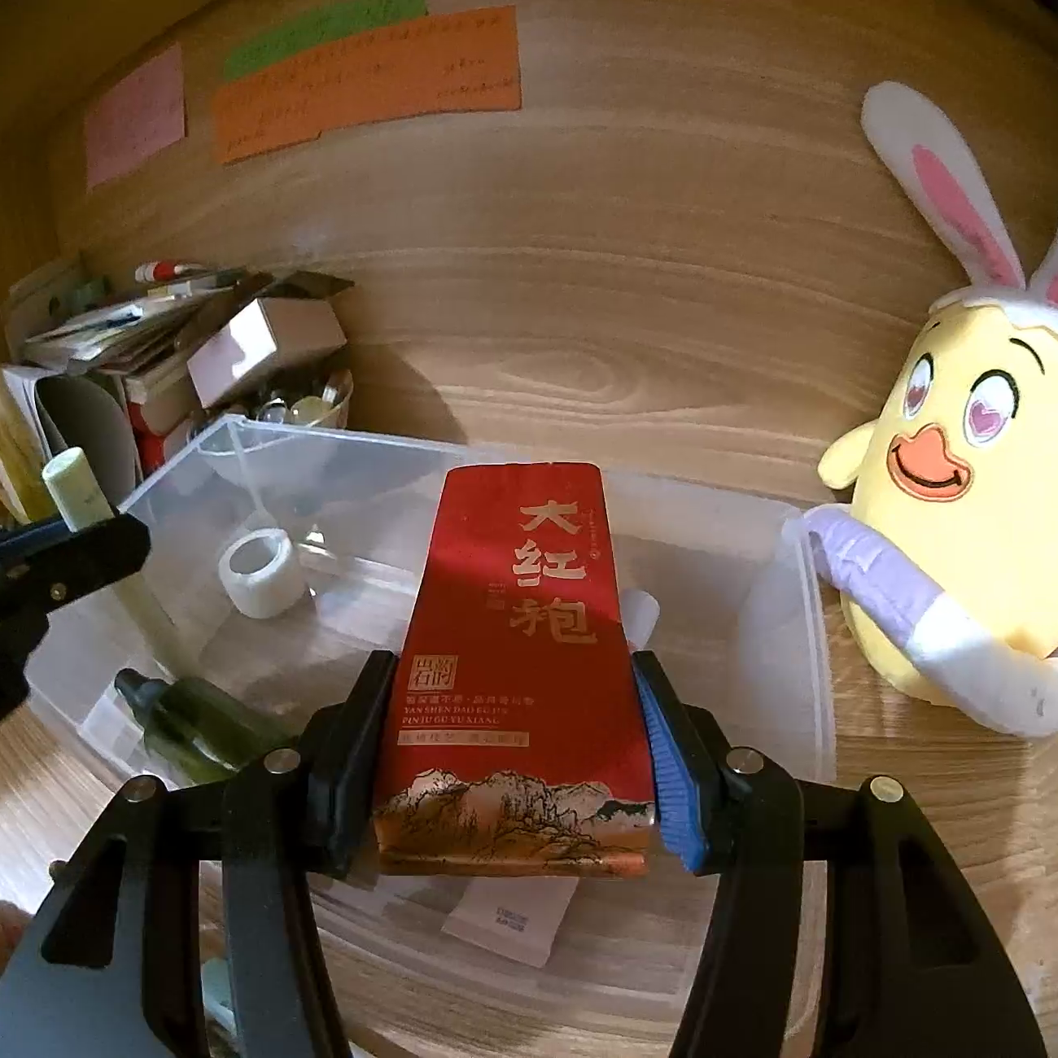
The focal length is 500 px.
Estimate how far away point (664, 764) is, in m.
0.08
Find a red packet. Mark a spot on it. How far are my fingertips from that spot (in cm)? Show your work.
Where the fingertips would meet: at (513, 678), depth: about 12.9 cm
Red packet: at (515, 747), depth: about 9.1 cm
Ahead = object depth - fingertip depth = 9.1 - 12.9 = -3.8 cm
Right of the fingertips: about 0.0 cm
Down from the fingertips: about 0.4 cm
Distance = sqrt(ahead^2 + right^2 + down^2) = sqrt((-3.8)^2 + 0.0^2 + 0.4^2) = 3.8 cm
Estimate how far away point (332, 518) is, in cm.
23.2
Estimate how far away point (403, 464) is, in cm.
19.5
